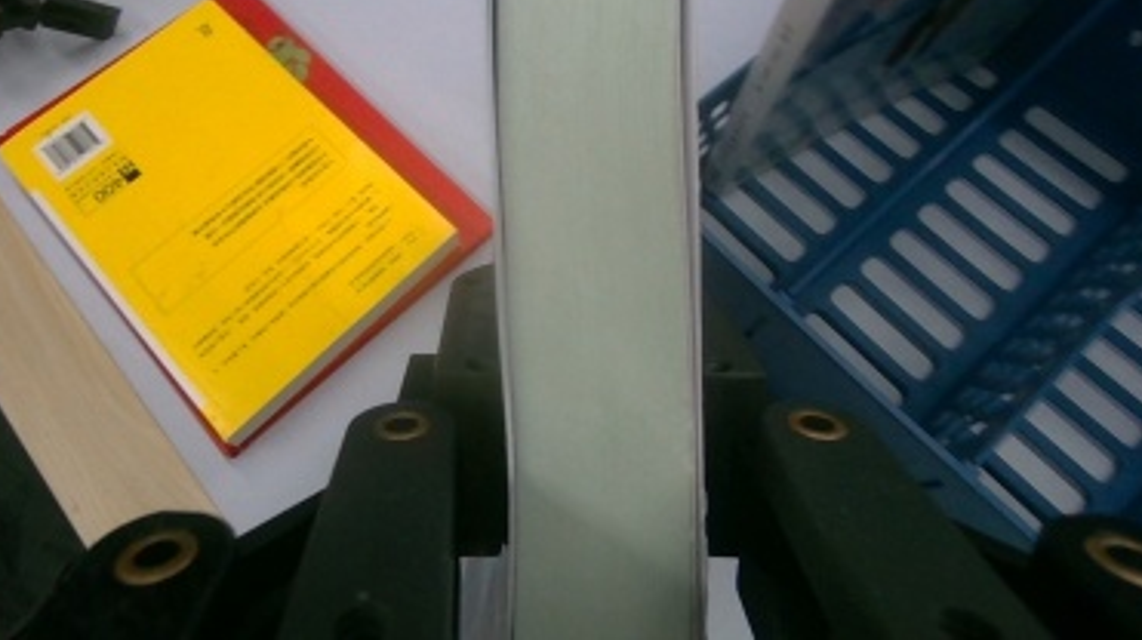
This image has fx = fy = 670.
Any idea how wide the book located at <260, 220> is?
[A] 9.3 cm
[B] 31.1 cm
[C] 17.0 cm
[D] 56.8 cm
C
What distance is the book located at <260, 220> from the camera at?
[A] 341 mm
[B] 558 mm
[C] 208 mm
A
